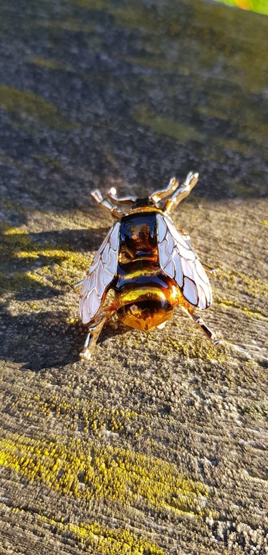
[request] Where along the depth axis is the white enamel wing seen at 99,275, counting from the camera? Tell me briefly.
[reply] The camera is separated from the white enamel wing seen at 99,275 by 12.2 centimeters.
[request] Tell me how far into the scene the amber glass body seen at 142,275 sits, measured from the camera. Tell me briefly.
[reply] The amber glass body seen at 142,275 sits 12.1 centimeters from the camera.
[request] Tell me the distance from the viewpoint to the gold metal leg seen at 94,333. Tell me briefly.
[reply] The camera sees the gold metal leg seen at 94,333 at a depth of 11.6 centimeters.
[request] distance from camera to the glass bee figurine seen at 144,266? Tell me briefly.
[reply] The z-distance from the camera to the glass bee figurine seen at 144,266 is 12.3 centimeters.
